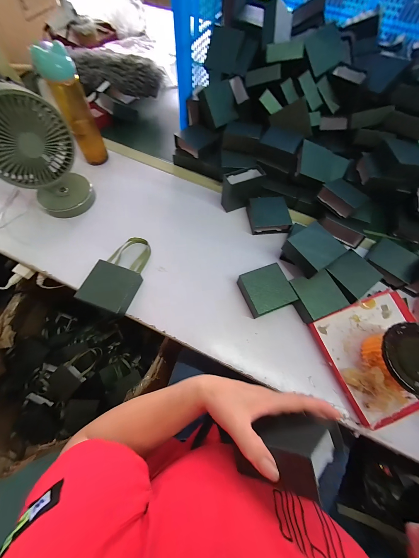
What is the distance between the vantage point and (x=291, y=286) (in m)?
0.42

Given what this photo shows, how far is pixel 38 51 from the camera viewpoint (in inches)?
15.49

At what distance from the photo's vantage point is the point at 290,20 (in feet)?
1.74

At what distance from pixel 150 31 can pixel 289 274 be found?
3.808 ft

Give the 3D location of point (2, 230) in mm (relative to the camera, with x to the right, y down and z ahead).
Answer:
(-481, -113, 481)

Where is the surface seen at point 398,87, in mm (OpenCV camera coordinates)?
(486, -492, 532)

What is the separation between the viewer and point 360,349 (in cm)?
40.5

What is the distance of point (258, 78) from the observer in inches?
21.46

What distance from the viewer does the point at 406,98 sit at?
533mm

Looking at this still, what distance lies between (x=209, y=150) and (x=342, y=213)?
366 mm

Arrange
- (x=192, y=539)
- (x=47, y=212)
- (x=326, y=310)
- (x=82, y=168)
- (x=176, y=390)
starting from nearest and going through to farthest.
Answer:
1. (x=192, y=539)
2. (x=176, y=390)
3. (x=326, y=310)
4. (x=47, y=212)
5. (x=82, y=168)

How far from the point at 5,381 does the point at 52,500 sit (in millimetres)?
804

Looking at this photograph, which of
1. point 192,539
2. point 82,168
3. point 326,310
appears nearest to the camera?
point 192,539

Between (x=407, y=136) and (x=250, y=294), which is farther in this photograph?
(x=407, y=136)

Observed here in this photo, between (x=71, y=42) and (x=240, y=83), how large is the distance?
2.139 feet

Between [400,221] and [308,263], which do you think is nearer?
[308,263]

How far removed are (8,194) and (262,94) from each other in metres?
0.71

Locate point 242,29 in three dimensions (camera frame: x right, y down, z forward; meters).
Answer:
(0.088, -0.663, 0.550)

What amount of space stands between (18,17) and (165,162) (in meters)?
0.76

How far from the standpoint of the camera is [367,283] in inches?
16.98

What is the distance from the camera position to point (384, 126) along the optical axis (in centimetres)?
51.4

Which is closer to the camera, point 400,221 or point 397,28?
point 400,221

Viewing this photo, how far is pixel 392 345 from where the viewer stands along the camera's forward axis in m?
0.34
